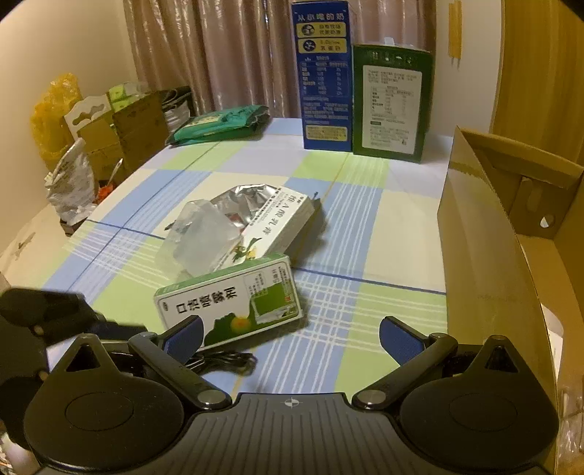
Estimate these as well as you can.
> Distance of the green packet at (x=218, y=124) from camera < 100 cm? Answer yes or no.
Yes
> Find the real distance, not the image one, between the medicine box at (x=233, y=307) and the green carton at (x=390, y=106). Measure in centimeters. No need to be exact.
38 cm
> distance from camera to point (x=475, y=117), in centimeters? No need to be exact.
55 cm
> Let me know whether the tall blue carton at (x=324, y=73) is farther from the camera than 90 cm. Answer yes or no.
No
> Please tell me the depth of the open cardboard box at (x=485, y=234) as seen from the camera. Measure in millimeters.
154 mm
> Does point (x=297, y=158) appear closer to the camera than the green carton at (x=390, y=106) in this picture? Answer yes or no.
No
